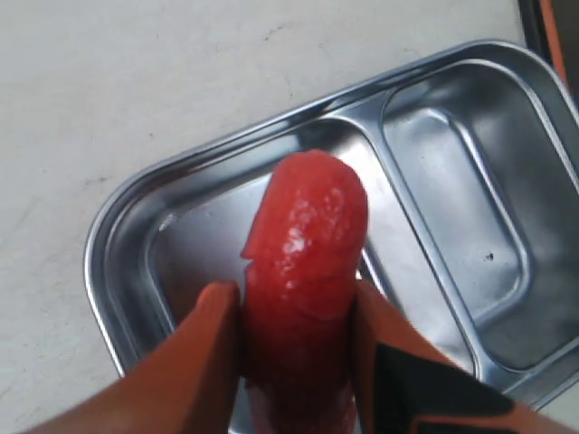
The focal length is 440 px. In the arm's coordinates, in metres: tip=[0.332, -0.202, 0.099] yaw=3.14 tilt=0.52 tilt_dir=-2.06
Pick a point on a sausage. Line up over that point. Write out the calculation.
Sausage: at (307, 217)
Going straight down, the gripper lands at: (237, 280)
Error right in the image ≈ -0.005 m (measured parallel to the ground, though from here the point appears right of the landing spot)
Error up in the image ≈ 0.025 m
Image right, in the arm's axes = (cos(yaw), sin(yaw)) = (cos(3.14), sin(3.14)) = (-1.000, 0.002)
Image up, in the arm's axes = (-sin(yaw), cos(yaw)) = (-0.002, -1.000)
Move = error right × image right + error up × image up = -0.005 × (-1.000, 0.002) + 0.025 × (-0.002, -1.000) = (0.005, -0.025) m
Target = tip + move = (0.332, -0.202) + (0.005, -0.025) = (0.337, -0.227) m
Length of the move = √(0.005² + (-0.025)²) = 0.025 m
Lined up before the move (within 0.02 m)? 0.025 ≥ 0.02, so no
